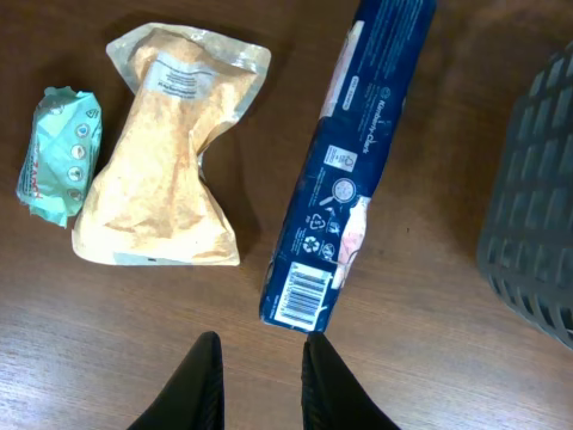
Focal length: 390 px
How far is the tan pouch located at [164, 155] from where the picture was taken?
0.328 m
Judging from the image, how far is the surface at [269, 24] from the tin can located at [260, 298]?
I can't answer that: there isn't a tin can in the photo.
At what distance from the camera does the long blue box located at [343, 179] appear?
0.283 m
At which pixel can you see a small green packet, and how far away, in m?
[62, 155], 0.316 m
